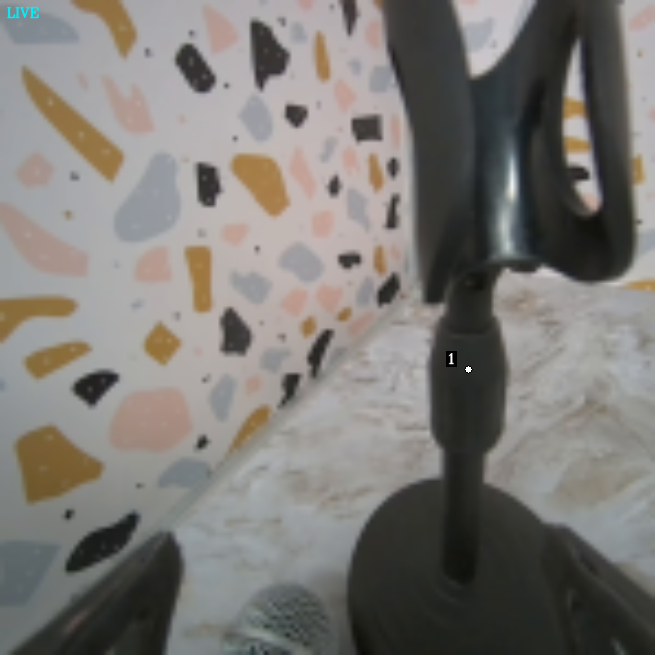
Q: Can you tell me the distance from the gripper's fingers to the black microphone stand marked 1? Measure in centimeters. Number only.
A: 5.4
